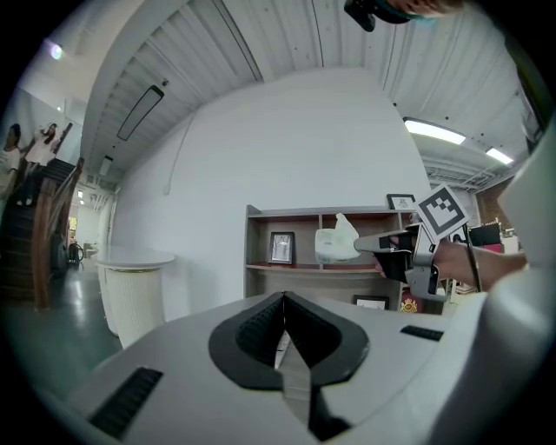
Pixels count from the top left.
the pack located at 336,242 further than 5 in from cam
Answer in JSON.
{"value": true}
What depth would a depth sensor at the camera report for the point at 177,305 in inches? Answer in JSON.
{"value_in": 31}
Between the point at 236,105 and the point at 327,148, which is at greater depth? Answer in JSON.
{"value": "point at 236,105"}
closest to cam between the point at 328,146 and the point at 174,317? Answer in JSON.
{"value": "point at 328,146"}
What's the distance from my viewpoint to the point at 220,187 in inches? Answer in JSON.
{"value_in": 32}
